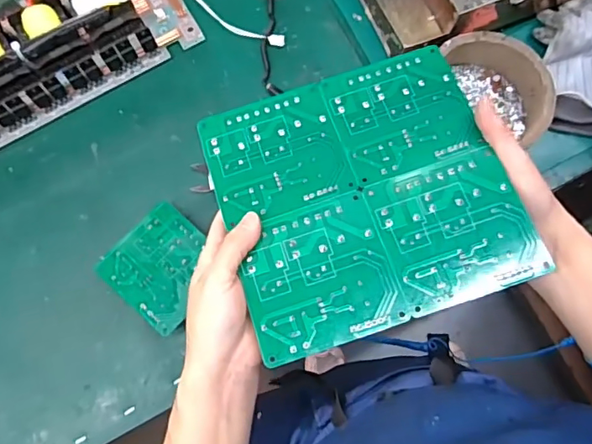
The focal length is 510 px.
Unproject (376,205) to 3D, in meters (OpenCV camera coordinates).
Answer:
(0.053, -0.011, 0.339)

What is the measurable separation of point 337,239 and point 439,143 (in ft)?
0.319

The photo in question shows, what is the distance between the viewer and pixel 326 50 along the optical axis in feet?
1.791

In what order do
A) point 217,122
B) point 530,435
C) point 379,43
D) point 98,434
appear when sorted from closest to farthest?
point 530,435
point 217,122
point 98,434
point 379,43

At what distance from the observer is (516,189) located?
0.337 m

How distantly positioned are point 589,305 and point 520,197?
0.285 feet

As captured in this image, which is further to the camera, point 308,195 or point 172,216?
point 172,216

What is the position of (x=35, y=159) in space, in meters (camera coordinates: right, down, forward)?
(-0.268, -0.064, 0.530)

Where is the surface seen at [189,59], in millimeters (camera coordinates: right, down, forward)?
(-113, -173, 546)

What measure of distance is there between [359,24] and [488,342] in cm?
88.3

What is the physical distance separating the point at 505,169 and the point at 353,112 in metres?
0.110

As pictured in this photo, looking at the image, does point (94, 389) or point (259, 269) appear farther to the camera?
point (94, 389)

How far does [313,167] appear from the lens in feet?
1.161

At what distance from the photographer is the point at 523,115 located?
20.29 inches

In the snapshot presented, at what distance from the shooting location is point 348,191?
34.4 cm

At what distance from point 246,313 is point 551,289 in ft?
0.687

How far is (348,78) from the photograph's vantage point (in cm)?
37.6

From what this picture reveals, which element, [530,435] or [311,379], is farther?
[311,379]

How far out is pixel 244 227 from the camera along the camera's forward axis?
329mm

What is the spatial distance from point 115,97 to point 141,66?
43mm

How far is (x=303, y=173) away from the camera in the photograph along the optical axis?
1.159ft

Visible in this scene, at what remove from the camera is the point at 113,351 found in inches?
19.52

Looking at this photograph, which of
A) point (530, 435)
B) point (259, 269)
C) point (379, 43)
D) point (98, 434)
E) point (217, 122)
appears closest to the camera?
point (530, 435)
